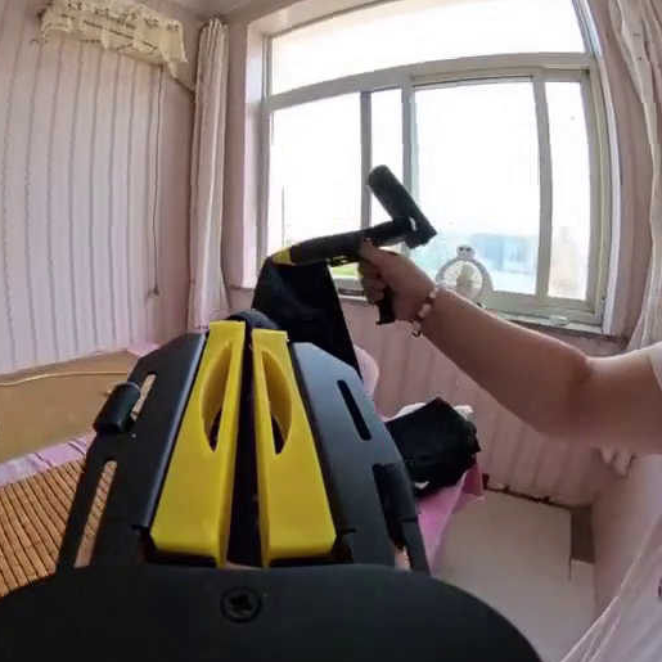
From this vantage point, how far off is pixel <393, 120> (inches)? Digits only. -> 75.5
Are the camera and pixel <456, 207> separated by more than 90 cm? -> yes
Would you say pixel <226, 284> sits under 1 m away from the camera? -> no
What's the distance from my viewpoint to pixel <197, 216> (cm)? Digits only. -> 228.2
